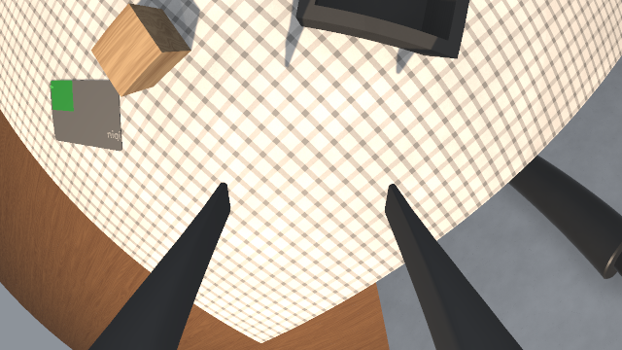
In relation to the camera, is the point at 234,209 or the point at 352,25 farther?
the point at 234,209

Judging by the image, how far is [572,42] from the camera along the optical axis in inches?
5.17

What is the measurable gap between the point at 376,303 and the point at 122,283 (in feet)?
5.113

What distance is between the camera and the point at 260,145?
17.6 cm

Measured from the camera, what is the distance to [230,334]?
155.6 centimetres

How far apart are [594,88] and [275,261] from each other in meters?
0.318

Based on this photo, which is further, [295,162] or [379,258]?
[379,258]

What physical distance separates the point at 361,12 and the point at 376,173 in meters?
0.103

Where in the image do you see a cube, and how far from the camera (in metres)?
[139,49], 0.115 metres

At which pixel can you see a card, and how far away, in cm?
[86,113], 16.5 cm

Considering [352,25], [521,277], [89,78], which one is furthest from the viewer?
[521,277]

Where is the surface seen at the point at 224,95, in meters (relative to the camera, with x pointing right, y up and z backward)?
(-0.053, 0.049, -0.163)

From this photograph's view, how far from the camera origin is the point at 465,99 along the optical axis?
6.26 inches

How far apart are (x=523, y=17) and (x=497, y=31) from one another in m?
0.028

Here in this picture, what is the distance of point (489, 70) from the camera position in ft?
0.490

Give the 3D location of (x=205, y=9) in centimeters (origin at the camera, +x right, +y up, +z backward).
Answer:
(-6.3, 10.0, -13.9)

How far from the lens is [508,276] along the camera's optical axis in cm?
39.7

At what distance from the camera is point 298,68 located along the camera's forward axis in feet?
0.510

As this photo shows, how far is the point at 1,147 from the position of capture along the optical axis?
102.4 cm
